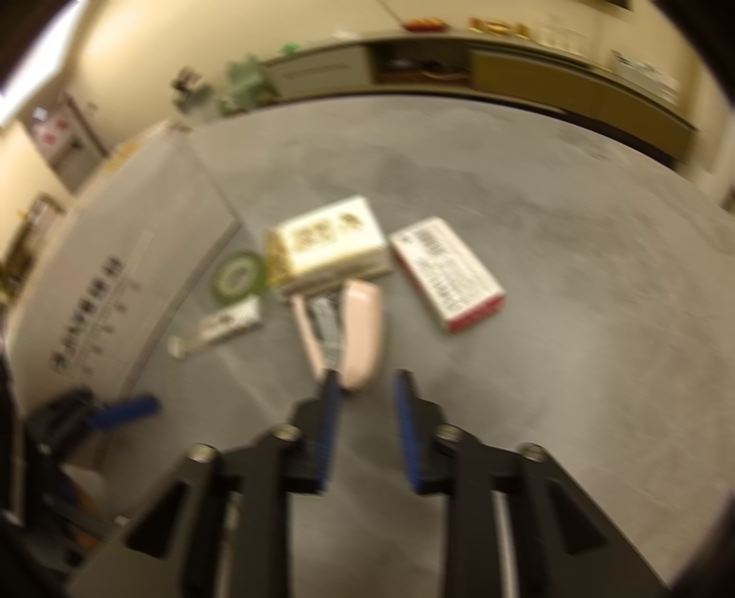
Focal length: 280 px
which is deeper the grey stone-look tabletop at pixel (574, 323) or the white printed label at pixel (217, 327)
The white printed label
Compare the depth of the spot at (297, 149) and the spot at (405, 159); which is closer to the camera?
The spot at (405, 159)
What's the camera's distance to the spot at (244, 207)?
25.8 cm
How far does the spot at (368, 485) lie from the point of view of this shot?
12.1 cm
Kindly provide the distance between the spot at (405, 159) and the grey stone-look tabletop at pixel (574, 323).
20.2 cm
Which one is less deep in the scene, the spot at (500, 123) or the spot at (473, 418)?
The spot at (473, 418)
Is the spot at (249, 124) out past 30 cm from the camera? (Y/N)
Y
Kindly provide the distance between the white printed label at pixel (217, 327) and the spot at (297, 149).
23.8 cm
